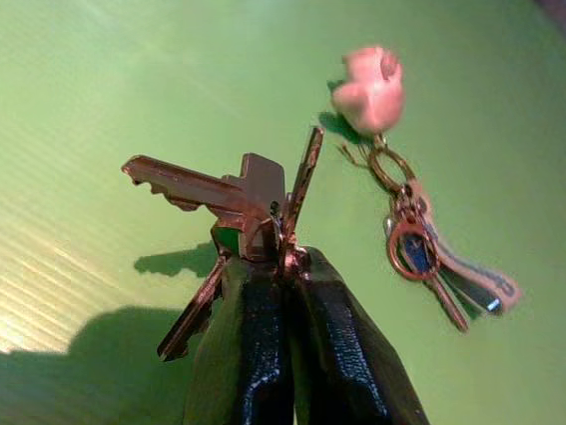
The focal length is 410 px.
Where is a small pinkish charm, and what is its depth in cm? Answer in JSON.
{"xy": [369, 100], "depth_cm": 16.7}
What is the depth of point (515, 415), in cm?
16.2
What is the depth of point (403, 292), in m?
0.162
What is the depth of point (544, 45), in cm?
37.3
